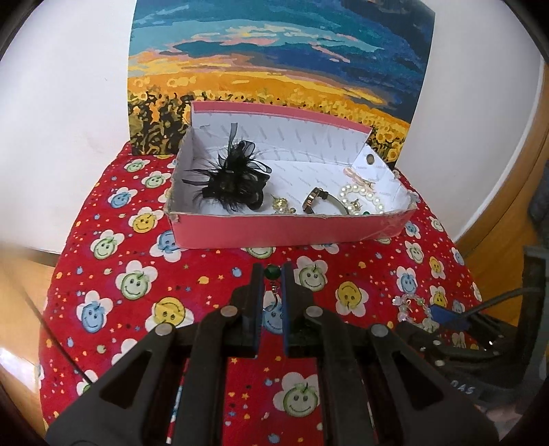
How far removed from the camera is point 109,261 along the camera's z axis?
15.5 centimetres

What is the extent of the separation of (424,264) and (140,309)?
0.325 m

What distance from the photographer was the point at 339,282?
191mm

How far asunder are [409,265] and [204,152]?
32.0 centimetres

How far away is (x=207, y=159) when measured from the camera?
29.2 cm

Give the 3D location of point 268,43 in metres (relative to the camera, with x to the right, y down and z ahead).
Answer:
(-0.003, -0.237, 0.212)

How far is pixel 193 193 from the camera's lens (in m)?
0.235

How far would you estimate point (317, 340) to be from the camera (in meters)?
0.068

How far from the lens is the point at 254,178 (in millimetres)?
196

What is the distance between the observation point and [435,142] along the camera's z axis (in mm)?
397

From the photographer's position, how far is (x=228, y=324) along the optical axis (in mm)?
73

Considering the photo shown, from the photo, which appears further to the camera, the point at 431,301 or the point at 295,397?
the point at 431,301

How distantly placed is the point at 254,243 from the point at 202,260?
0.166 ft

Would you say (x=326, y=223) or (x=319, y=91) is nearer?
(x=326, y=223)

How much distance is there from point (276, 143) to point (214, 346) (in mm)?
291

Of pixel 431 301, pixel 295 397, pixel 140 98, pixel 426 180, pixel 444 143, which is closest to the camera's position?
pixel 295 397

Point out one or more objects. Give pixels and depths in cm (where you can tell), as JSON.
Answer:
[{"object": "gold earring", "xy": [281, 206], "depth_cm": 23.9}, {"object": "green earring", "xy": [272, 273]}, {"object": "pink box", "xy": [292, 227], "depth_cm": 18.4}, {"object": "bangle", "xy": [317, 202]}, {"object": "pearl bracelet", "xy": [364, 192]}, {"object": "black feather clip", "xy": [233, 180], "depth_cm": 18.9}]

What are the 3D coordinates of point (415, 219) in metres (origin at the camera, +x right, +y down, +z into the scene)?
(0.236, 0.002, 0.286)
